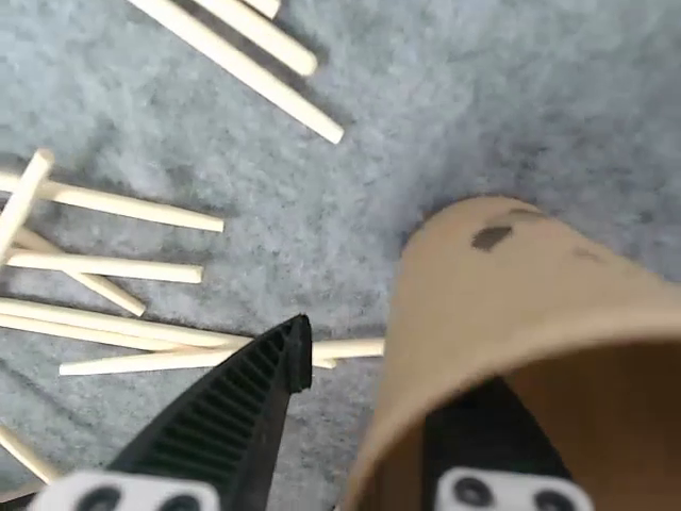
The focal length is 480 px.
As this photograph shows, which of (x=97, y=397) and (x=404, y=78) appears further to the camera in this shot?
(x=97, y=397)

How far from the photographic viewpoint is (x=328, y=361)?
0.18 meters

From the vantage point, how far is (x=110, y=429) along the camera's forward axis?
213 millimetres

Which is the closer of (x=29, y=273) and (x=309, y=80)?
(x=309, y=80)

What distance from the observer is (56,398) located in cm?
20.7

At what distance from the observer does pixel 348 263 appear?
15.7cm

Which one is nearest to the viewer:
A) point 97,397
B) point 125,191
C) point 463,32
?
point 463,32

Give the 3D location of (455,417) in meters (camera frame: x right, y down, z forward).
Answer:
(0.020, 0.031, 0.093)

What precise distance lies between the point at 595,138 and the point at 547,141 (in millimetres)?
12

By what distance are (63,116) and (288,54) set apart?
0.237ft

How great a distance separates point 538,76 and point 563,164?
26mm

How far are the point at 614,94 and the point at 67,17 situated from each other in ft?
0.48

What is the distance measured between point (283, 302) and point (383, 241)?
4.3 centimetres

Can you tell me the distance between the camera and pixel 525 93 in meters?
0.13

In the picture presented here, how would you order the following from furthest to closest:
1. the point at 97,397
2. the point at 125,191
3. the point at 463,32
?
the point at 97,397
the point at 125,191
the point at 463,32

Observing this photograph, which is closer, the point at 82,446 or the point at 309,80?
the point at 309,80

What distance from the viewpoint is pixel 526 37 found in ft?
0.39

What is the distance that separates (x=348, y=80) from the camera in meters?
0.13

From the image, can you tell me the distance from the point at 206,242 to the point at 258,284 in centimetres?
2.2

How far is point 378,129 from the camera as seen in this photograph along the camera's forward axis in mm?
134

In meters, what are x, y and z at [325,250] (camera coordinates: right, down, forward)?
(-0.008, -0.002, 0.155)

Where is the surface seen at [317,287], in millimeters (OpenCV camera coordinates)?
(-11, 11, 163)

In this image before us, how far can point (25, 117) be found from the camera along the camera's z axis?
0.471 feet
